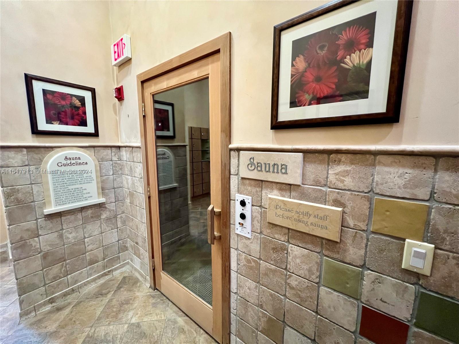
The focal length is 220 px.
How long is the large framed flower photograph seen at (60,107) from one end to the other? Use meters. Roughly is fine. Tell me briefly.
0.6 m, roughly.

